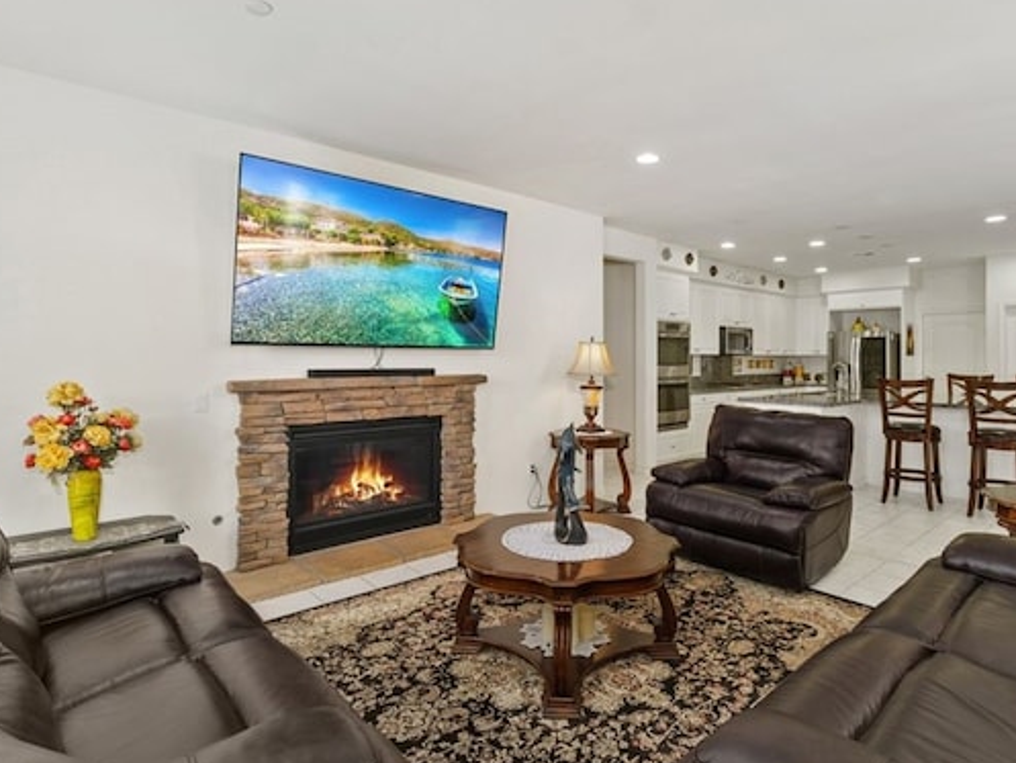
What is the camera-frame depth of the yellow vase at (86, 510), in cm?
261.5
